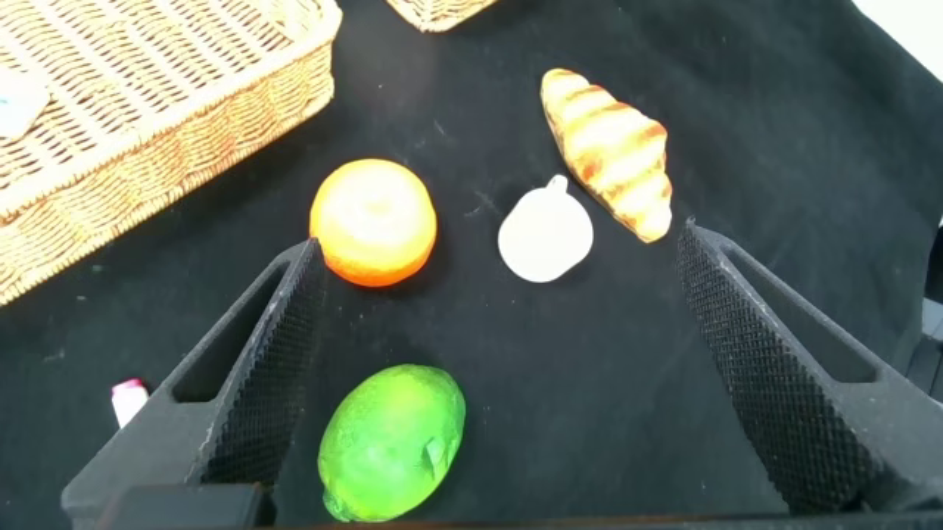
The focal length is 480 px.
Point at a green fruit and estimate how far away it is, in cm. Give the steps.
Pixel: (394, 442)
Opposite edges: (332, 416), (446, 473)
Span in the image = sqrt((446 - 332)^2 + (473 - 416)^2) = 127 px
Actual span: about 6.2 cm
Distance = focal length * actual span / span in the image = 480 * 6.2 / 127 = 23.4 cm
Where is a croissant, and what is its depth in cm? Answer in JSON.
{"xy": [607, 150], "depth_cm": 34.2}
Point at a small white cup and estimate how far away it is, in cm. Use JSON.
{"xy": [545, 233], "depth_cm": 30.2}
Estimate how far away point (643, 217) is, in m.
0.353
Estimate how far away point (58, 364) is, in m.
0.241
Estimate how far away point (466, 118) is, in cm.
36.9
